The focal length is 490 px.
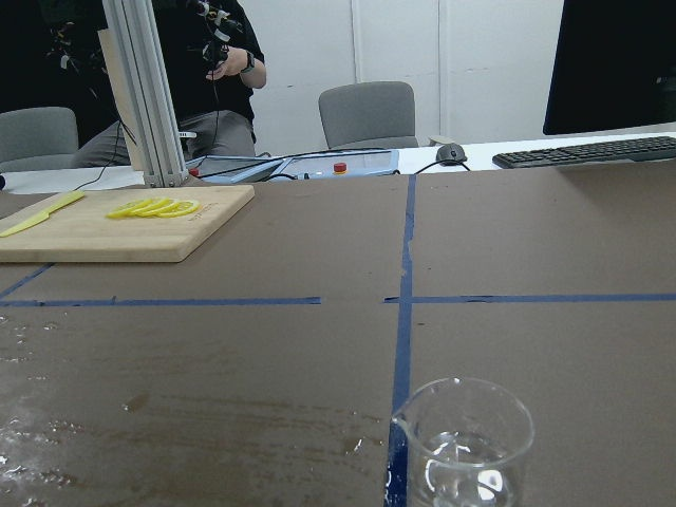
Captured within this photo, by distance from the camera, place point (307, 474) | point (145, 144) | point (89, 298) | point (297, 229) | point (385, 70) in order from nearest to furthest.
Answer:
point (307, 474)
point (89, 298)
point (297, 229)
point (145, 144)
point (385, 70)

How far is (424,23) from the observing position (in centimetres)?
241.2

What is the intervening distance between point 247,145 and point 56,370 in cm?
138.4

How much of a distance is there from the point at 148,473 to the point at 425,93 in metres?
2.536

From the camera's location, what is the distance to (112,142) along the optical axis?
1.685 meters

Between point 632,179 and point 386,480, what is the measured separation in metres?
0.589

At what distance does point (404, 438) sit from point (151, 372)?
18.3 cm

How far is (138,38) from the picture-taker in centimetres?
71.0

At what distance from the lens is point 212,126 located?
65.95 inches

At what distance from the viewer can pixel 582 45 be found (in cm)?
71.4

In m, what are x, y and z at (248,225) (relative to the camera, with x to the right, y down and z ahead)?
(-0.113, -0.033, 0.609)

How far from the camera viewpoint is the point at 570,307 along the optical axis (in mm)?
369

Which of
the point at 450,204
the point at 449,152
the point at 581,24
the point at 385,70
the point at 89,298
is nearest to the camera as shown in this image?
the point at 89,298

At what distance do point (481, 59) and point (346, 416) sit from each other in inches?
98.99

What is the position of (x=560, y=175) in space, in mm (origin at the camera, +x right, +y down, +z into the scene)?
(312, -107, 688)

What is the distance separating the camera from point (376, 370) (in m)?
0.320

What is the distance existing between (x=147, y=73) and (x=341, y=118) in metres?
1.514

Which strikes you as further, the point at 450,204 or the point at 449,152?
the point at 449,152

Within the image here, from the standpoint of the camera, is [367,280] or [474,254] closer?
[367,280]

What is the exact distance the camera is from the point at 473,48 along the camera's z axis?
2.432 meters

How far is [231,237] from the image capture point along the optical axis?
0.578 metres

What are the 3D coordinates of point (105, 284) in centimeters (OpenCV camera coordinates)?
(-23.1, 3.2, 48.2)

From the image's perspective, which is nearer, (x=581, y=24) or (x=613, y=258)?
(x=613, y=258)
